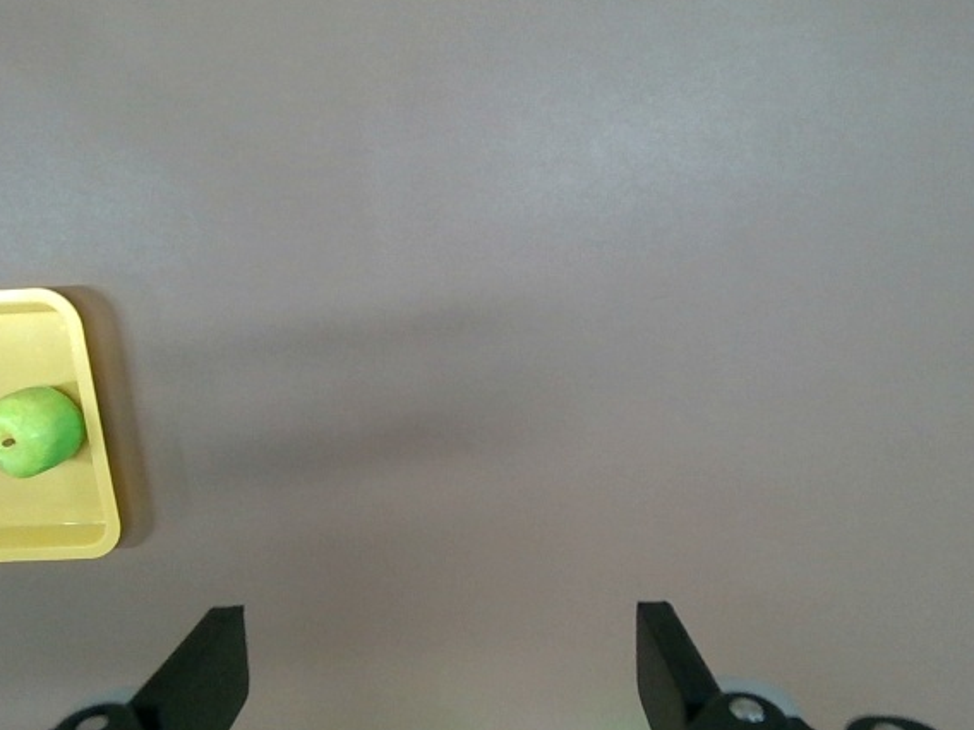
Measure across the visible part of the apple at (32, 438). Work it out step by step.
True size ≈ 7.5 cm
Edges: (10, 393), (49, 470)
Size in the image = √((49 − 10)² + (470 − 393)²) = 86 px
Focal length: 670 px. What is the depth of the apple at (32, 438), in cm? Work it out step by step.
Distance = focal length × true size / size in the image = 670 × 7.5 / 86 = 58.4 cm
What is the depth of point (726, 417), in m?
0.613
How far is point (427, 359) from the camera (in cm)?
61.3
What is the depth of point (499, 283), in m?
0.594
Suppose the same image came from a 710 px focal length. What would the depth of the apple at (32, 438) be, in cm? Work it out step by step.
Distance = focal length × true size / size in the image = 710 × 7.5 / 86 = 61.9 cm
